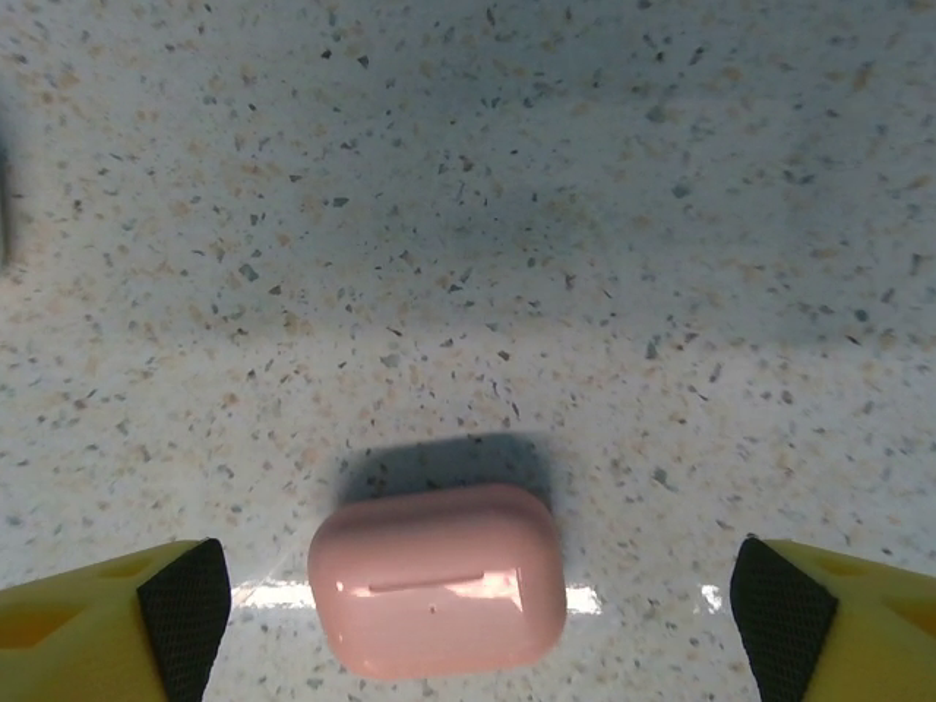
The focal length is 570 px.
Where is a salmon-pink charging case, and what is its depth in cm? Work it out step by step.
Pixel: (436, 584)
Edge pixels: (315, 599), (560, 568)
Apparent span = √((560 - 315)² + (599 - 568)²) = 247 px
Actual span ≈ 5.7 cm
Depth = focal length × actual span / apparent span = 570 × 5.7 / 247 = 13.2 cm
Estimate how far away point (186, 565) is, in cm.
8.2
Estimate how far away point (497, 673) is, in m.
0.154
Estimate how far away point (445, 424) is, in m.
0.142
